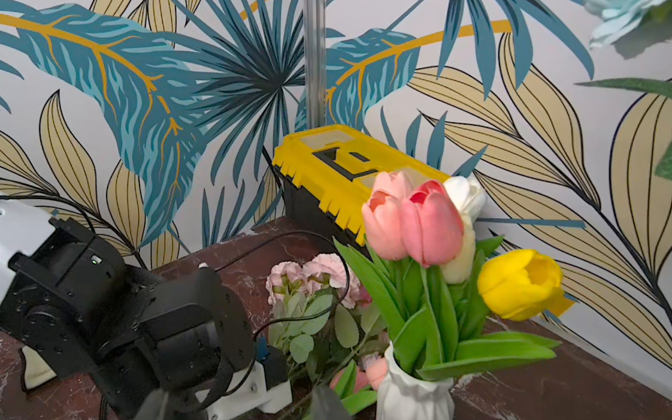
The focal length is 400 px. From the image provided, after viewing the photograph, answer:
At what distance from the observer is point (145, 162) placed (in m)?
0.714

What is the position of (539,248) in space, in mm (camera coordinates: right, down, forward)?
(285, 49, 691)

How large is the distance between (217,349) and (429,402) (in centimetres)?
18.9

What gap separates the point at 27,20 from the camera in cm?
50.4

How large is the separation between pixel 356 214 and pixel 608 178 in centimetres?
30.8

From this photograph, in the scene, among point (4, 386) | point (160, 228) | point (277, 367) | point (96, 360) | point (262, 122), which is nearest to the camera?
point (96, 360)

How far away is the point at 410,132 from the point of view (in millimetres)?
791

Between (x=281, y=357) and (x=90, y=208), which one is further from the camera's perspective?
(x=90, y=208)

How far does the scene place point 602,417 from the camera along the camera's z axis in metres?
0.566

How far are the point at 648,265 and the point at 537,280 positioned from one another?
42.5 centimetres

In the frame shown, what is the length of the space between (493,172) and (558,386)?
27.9 centimetres

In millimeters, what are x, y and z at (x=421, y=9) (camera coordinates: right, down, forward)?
(131, -309, 696)

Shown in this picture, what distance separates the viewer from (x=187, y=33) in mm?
682

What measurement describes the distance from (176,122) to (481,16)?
1.740 ft

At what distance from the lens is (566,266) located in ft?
2.201

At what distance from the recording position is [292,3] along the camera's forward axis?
2.680 ft

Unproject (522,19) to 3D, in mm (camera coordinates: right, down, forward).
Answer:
(239, -241, 603)

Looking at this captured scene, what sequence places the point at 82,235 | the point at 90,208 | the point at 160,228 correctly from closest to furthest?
the point at 82,235 < the point at 90,208 < the point at 160,228

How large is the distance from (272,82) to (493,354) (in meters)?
0.686

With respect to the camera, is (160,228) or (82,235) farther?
(160,228)

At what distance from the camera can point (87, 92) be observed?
59.9 cm

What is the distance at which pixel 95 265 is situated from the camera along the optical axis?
0.267 metres

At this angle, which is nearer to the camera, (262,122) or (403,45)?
(403,45)
